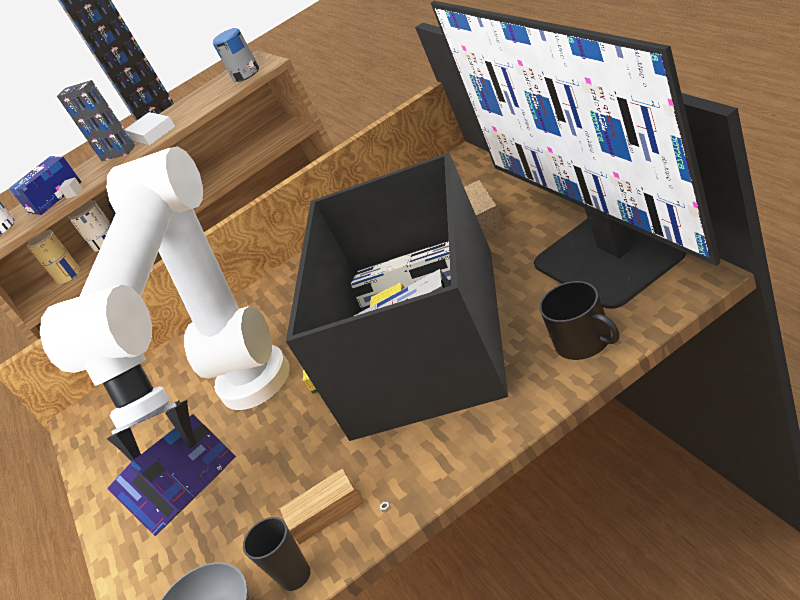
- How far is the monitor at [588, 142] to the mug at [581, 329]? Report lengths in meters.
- 0.27 m
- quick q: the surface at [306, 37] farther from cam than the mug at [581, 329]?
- yes
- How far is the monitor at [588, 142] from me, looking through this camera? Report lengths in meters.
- 1.28 m
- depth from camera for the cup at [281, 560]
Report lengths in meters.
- 1.16 m
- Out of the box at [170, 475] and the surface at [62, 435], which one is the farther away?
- the surface at [62, 435]
